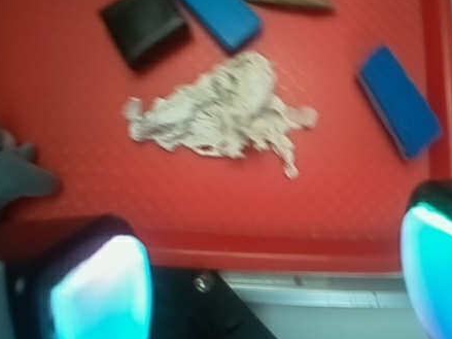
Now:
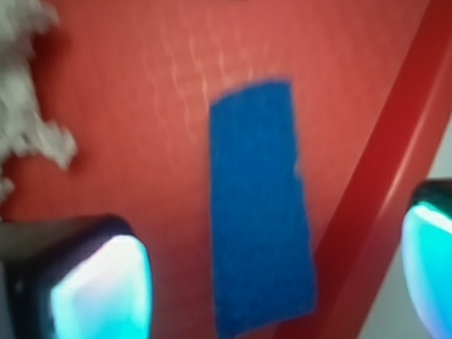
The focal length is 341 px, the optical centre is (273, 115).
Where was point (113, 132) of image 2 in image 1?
[316, 105]
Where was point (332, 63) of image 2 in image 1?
[392, 30]
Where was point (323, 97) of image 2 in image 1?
[396, 47]
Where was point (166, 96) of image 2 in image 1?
[329, 79]
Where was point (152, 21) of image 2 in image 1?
[305, 48]
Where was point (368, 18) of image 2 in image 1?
out of view
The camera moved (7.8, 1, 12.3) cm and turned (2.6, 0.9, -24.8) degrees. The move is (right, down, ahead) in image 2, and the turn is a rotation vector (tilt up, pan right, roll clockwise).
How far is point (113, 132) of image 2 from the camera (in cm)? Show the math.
Same point in image 1: (316, 105)
Lens distortion: small
Corrected for the turn = (316, 105) rotated by (-2.6, -0.9, 24.8) degrees = (308, 138)
Disparity in x = 308 - 113 = 195 px
Pixels from centre = 308 - 273 = 35 px
Depth = (focal length · move right - pixels from centre · move ahead) / disparity = (341 · 7.8 - 35 · 12.3) / 195 = (2659.8 - 430.5) / 195 = 2229.3 / 195 = 11.4 cm
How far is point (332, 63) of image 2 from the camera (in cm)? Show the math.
Same point in image 1: (392, 30)
Lens distortion: small
Corrected for the turn = (392, 30) rotated by (-2.6, -0.9, 24.8) degrees = (406, 102)
Disparity in x = 406 - 332 = 74 px
Pixels from centre = 406 - 273 = 133 px
Depth = (focal length · move right - pixels from centre · move ahead) / disparity = (341 · 7.8 - 133 · 12.3) / 74 = (2659.8 - 1635.9) / 74 = 1023.9 / 74 = 13.8 cm
